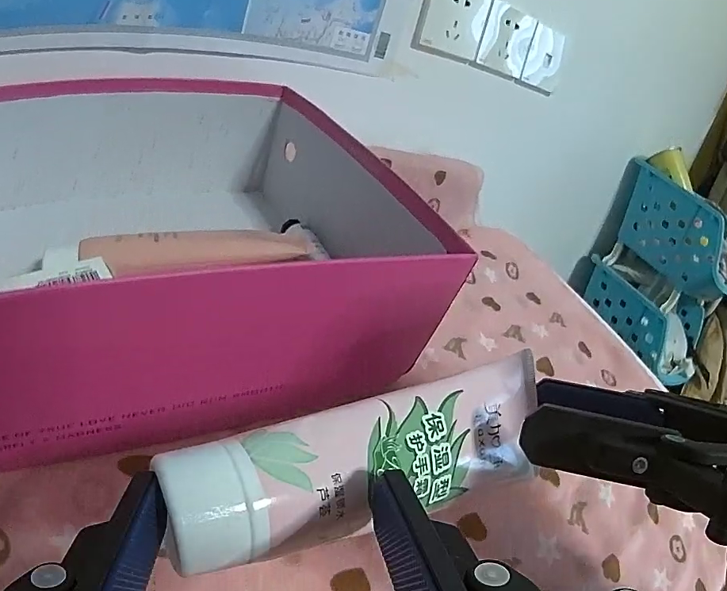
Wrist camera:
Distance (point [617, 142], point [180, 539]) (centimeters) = 88
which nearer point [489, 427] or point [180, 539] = point [180, 539]
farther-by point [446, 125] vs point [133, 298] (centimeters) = 39
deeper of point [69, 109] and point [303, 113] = point [303, 113]
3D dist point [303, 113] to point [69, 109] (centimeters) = 18
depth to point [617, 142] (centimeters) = 74
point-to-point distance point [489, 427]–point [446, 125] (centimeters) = 46
